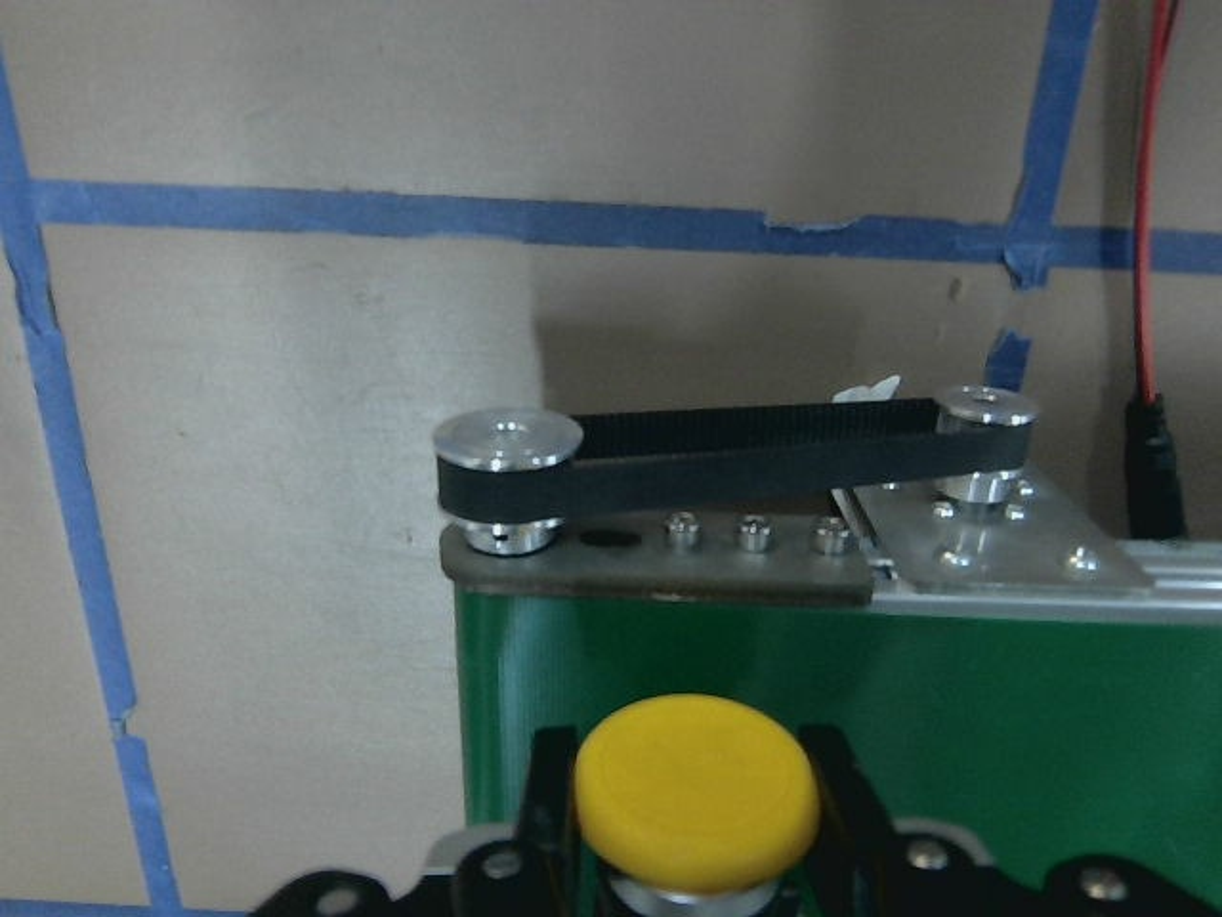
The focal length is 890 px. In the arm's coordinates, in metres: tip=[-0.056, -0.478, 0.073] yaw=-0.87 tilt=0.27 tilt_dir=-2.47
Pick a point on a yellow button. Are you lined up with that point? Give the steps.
Yellow button: at (697, 797)
Spot straight below the gripper: (665, 551)
Gap right in the picture ≈ 0.001 m
Gap up in the picture ≈ 0.016 m, ignoring height (the point only appears below the landing spot because of the viewpoint)
Picture right, in the arm's axes = (cos(yaw), sin(yaw)) = (cos(-0.87), sin(-0.87)) = (0.645, -0.764)
Picture up, in the arm's axes = (-sin(yaw), cos(yaw)) = (0.764, 0.645)
Move = gap right × picture right + gap up × picture up = 0.001 × (0.645, -0.764) + 0.016 × (0.764, 0.645) = (0.013, 0.010) m
Target = tip + move = (-0.056, -0.478) + (0.013, 0.010) = (-0.043, -0.468) m
Length of the move = √(0.013² + 0.010²) = 0.016 m
Lined up (within 0.02 m)? 0.016 < 0.02, so yes
